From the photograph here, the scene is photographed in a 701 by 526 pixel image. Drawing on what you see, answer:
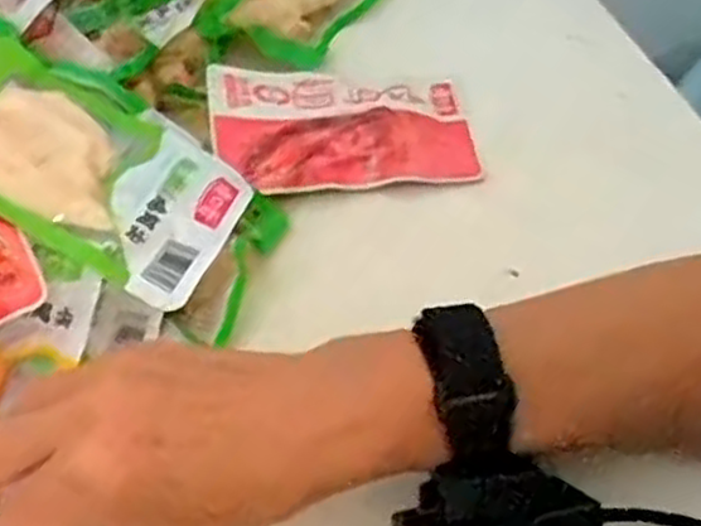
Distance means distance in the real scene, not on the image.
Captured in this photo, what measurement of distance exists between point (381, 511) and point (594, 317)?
115mm

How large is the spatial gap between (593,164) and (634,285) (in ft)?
0.75

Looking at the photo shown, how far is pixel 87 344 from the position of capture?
396 mm

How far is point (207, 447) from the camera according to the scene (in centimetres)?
30.2

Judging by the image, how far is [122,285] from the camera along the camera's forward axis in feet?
1.27

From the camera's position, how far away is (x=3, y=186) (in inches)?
15.23

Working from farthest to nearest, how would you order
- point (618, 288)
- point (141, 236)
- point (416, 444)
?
point (141, 236) → point (618, 288) → point (416, 444)

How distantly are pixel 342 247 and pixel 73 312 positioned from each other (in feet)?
0.44

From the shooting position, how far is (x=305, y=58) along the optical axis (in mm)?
507

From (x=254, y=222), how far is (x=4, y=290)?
0.387ft

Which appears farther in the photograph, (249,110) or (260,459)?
(249,110)

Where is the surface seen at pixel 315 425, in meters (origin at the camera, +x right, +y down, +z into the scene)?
(-0.012, 0.056, 0.314)

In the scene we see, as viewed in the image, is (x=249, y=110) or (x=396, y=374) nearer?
(x=396, y=374)

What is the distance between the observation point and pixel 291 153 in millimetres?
459

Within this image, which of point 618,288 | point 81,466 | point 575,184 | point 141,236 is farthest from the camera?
point 575,184

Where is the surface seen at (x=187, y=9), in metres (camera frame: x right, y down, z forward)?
(-0.086, -0.133, 0.468)

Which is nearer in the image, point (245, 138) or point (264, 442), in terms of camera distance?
point (264, 442)

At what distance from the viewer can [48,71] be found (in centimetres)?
42.6

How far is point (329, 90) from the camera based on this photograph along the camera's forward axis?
0.48 m

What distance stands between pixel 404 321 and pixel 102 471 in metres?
0.20

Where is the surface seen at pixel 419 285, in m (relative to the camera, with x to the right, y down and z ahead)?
(0.035, 0.012, 0.459)

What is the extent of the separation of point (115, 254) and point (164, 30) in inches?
5.52

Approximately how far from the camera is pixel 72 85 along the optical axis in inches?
16.76
